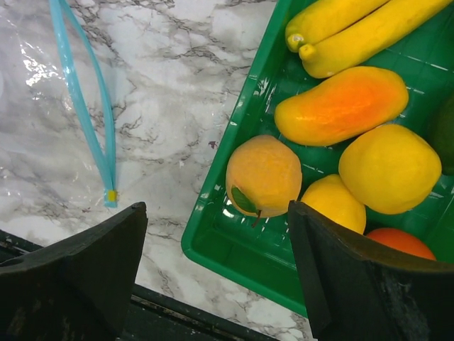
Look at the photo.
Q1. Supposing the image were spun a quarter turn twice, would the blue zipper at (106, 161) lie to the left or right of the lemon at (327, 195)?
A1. Right.

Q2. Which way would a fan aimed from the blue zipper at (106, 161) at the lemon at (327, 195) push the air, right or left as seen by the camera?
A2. Right.

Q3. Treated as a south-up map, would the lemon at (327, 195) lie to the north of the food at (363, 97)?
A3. Yes.

